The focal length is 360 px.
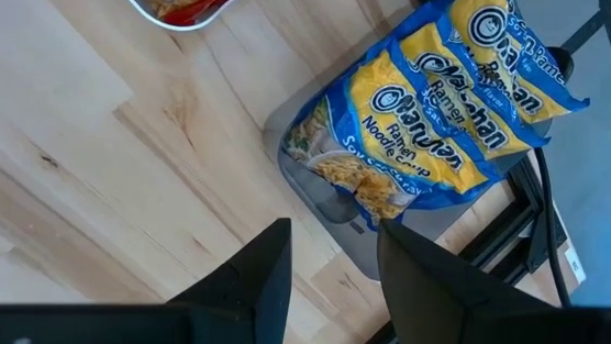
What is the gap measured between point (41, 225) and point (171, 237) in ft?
0.288

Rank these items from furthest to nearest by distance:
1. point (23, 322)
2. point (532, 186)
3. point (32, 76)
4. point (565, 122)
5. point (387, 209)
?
point (565, 122)
point (532, 186)
point (387, 209)
point (32, 76)
point (23, 322)

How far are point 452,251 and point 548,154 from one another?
146.9 cm

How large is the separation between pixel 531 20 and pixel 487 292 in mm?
1617

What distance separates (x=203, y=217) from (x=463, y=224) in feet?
0.860

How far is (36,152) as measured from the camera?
232 mm

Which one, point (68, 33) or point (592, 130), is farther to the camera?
point (592, 130)

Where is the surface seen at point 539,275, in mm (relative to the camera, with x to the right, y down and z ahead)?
(269, 119, 408)

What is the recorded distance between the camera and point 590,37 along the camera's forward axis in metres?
1.447

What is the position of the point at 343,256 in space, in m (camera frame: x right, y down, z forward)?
(0.036, 0.080, 0.338)

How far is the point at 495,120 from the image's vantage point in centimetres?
23.7

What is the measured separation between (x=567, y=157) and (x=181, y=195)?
181.9 centimetres

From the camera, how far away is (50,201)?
0.795 ft

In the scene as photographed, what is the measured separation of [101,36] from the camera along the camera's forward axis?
9.05 inches

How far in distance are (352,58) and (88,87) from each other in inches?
7.71

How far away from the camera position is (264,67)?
271 mm

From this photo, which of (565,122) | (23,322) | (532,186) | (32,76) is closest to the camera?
(23,322)

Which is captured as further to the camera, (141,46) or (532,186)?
(532,186)

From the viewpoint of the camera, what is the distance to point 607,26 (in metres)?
1.462

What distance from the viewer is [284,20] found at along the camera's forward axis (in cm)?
26.8

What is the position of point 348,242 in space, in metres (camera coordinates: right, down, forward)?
(0.034, 0.055, 0.279)

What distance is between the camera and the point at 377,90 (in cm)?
21.8
